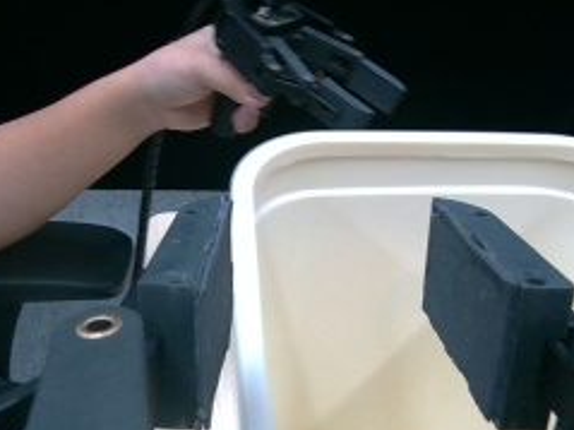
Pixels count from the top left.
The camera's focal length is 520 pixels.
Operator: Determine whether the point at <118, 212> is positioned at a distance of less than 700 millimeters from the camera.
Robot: no
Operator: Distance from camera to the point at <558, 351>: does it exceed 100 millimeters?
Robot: no
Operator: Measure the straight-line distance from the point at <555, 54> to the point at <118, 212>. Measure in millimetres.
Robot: 1322
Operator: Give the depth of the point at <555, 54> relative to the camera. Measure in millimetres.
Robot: 1437
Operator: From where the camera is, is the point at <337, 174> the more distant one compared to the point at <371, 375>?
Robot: no
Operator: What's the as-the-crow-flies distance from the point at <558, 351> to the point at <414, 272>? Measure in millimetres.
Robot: 183
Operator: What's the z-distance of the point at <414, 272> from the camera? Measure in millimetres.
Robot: 253
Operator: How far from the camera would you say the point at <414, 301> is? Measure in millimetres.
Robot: 266
